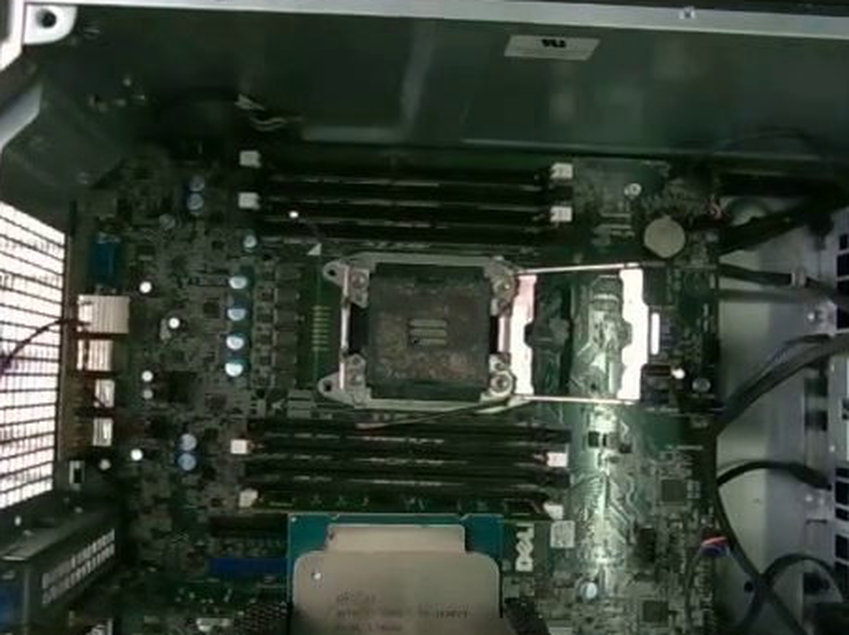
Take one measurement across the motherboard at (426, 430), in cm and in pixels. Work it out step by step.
Physical size ≈ 29.6 cm
Edge pixels: (76, 424), (700, 435)
Size in the image = √((700 - 76)² + (435 - 424)²) = 624 px
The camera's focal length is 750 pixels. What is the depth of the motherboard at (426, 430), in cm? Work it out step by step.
Distance from the camera = focal length · physical size / size in the image = 750 · 29.6 / 624 = 35.6 cm
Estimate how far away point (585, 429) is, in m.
0.359
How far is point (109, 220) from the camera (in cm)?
34.8
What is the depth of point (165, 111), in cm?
32.9
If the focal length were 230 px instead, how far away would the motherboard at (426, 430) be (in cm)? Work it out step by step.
Distance from the camera = focal length · physical size / size in the image = 230 · 29.6 / 624 = 10.9 cm
